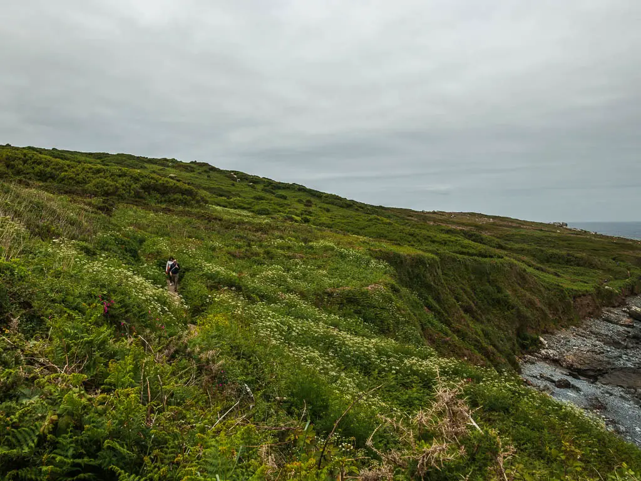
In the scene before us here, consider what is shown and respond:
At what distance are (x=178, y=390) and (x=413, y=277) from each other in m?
27.0

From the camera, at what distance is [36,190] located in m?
24.1

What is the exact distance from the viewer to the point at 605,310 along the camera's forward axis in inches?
1919

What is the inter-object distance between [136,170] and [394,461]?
182 feet

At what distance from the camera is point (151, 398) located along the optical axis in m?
5.10

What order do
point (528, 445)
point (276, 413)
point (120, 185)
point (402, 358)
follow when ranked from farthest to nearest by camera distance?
point (120, 185) > point (402, 358) > point (528, 445) > point (276, 413)

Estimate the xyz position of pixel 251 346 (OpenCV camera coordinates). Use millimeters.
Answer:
(-2070, 3185, 9523)

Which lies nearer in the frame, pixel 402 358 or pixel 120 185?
pixel 402 358

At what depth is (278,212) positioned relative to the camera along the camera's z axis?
5150cm

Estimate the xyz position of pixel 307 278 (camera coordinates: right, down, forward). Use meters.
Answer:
(-0.95, 2.67, 22.23)

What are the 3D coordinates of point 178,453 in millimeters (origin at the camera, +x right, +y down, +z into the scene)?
(-1813, 2706, 4016)

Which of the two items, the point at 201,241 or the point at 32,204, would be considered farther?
the point at 201,241

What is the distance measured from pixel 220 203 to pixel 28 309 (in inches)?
1765

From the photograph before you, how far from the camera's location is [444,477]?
205 inches

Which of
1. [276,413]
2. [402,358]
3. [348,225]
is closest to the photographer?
[276,413]

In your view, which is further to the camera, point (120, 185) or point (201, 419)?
point (120, 185)

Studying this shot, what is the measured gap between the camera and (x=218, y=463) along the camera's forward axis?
141 inches

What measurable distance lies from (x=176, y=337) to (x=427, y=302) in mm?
23304

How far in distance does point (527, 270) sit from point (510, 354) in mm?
23364

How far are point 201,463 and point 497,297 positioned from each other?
38.3m

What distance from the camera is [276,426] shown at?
5.97 meters

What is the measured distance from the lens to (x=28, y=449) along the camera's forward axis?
3244 millimetres

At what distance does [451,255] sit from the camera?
3750 cm
